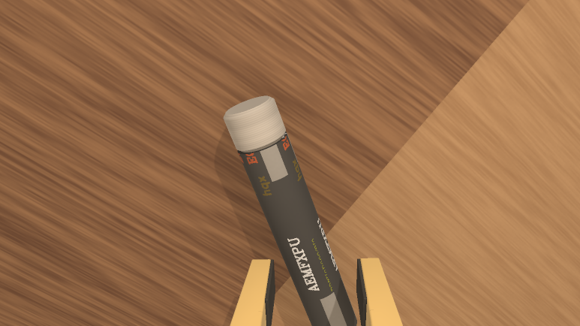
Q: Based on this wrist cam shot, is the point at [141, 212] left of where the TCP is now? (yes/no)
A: Yes
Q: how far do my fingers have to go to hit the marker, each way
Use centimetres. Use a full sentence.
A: I can touch the marker with my fingertips by moving 1 cm left, 2 cm up and 0 cm forward.
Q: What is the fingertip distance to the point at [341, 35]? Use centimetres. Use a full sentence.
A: Measured from the fingertips, the point at [341, 35] is 7 cm away.
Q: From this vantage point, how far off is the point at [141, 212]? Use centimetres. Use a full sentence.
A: The picture puts the point at [141, 212] at a depth of 13 cm.
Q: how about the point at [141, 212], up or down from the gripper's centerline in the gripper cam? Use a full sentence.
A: Pointing the TCP at the point at [141, 212] means moving it in the image up.
